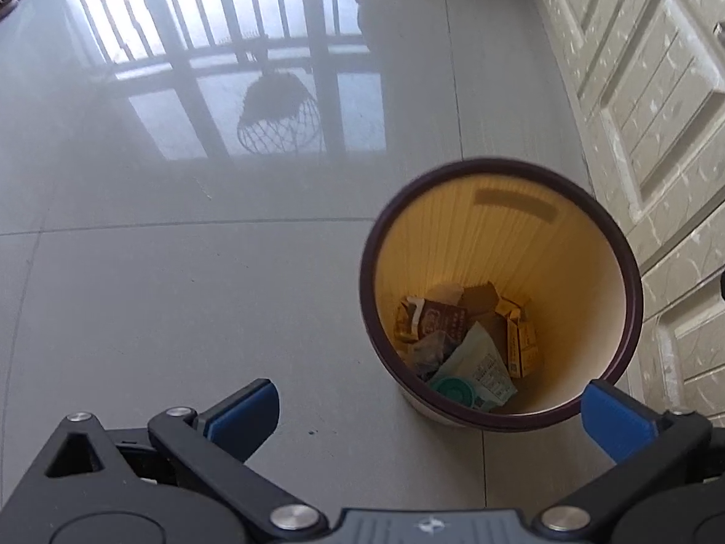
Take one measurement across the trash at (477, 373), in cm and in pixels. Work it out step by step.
Physical span ≈ 8.7 cm
Opposite edges: (452, 353), (509, 398)
Span in the image = √((509 - 452)² + (398 - 353)²) = 73 px
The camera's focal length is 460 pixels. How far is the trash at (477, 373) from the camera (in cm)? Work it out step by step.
Distance from the camera = focal length · physical span / span in the image = 460 · 8.7 / 73 = 54.8 cm
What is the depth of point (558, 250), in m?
0.492
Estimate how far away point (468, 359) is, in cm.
53.2
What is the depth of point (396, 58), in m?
0.853
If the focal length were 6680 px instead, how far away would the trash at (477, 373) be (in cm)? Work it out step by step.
Distance from the camera = focal length · physical span / span in the image = 6680 · 8.7 / 73 = 796.1 cm
